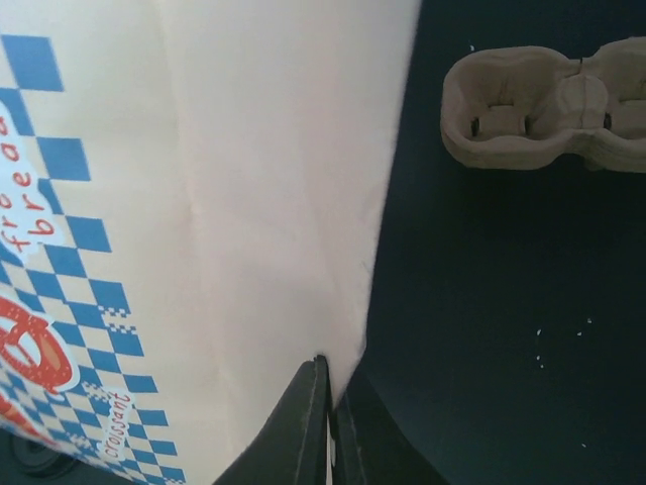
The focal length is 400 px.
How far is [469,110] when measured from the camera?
1.183 feet

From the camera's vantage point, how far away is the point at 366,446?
0.200 feet

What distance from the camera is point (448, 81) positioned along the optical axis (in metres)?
0.348

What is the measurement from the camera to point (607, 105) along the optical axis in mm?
319

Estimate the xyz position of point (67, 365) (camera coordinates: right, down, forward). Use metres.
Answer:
(-0.119, 0.057, 0.185)

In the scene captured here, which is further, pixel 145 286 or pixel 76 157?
pixel 145 286

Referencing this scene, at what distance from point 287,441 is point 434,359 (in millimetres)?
305

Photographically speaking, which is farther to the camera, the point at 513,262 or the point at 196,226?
the point at 513,262

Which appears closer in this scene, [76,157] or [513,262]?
[76,157]

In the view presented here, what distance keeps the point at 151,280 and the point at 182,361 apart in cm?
4.0

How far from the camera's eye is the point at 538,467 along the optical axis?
0.976 feet

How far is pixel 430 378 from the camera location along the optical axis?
0.334 metres

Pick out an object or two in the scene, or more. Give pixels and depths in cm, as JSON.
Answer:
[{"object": "brown pulp cup tray", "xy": [550, 106], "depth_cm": 32.7}]

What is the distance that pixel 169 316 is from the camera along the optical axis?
166mm

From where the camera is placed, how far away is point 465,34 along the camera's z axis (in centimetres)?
44.5

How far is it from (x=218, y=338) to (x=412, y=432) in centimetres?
22.6

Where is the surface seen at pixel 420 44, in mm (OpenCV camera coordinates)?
(117, -229, 453)

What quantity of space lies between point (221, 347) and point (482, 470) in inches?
9.97
